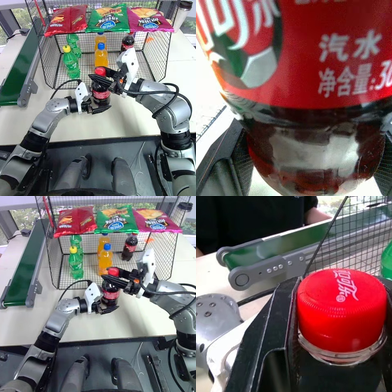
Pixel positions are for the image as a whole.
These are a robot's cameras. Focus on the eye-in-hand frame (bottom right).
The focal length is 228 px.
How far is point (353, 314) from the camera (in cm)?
6.5
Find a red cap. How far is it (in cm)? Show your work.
Position in the image: (341, 303)
Opposite edges: (297, 310), (385, 310)
Apparent size = 385 - 297 = 88 px
Real size ≈ 2.8 cm
Distance from the camera = focal length × real size / apparent size = 228 × 2.8 / 88 = 7.3 cm
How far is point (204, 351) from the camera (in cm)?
18.7
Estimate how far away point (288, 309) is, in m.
0.07
